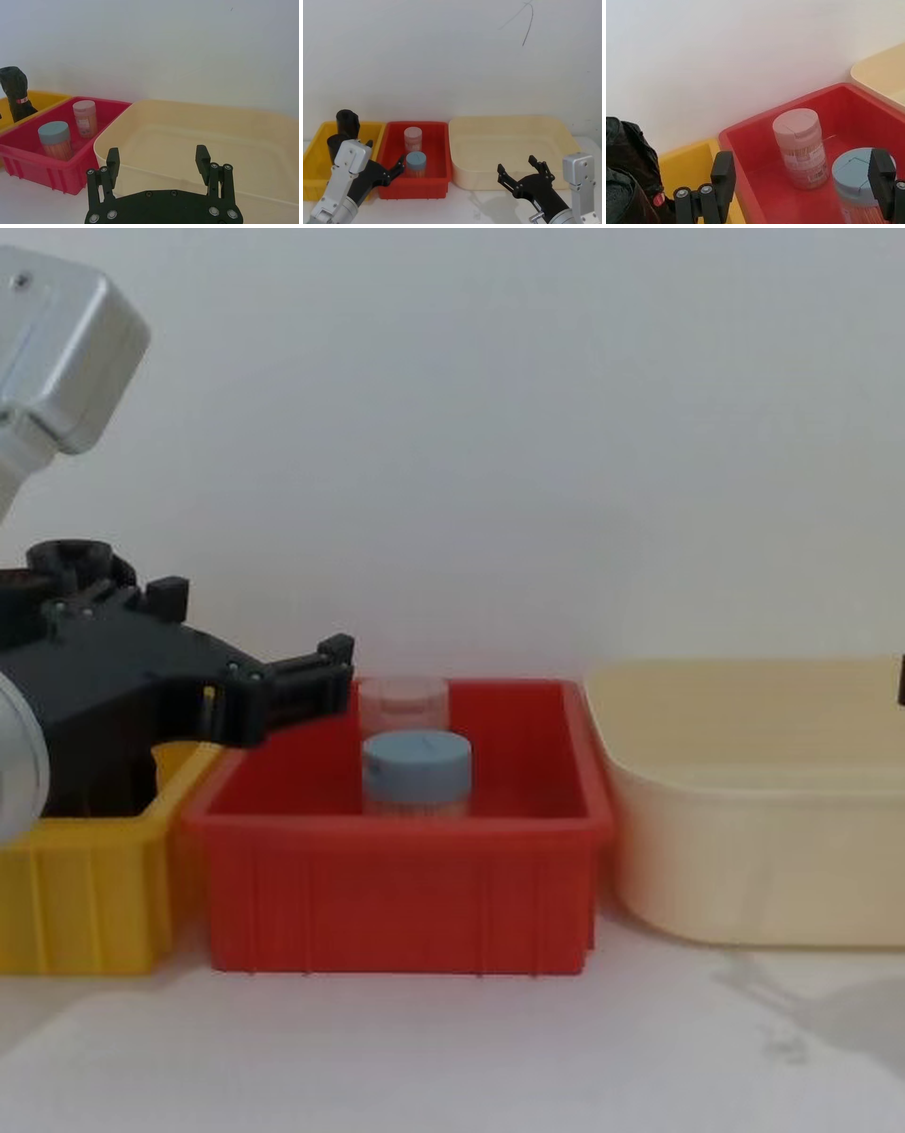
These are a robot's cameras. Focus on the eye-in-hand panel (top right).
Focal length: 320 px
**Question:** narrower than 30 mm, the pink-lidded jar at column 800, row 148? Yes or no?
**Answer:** no

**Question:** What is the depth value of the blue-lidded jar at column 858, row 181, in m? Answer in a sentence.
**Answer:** Looking through the camera, the blue-lidded jar at column 858, row 181 is about 0.241 m away.

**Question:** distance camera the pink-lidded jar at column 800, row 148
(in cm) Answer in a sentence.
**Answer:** From the lens, the pink-lidded jar at column 800, row 148 is about 33.5 cm away.

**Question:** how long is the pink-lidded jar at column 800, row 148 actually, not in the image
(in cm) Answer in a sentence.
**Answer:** Measured end to end, the pink-lidded jar at column 800, row 148 is approximately 9.2 cm.

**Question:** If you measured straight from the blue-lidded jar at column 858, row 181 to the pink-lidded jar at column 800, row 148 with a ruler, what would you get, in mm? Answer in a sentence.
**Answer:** The blue-lidded jar at column 858, row 181 and the pink-lidded jar at column 800, row 148 sit about 105 mm from each other.

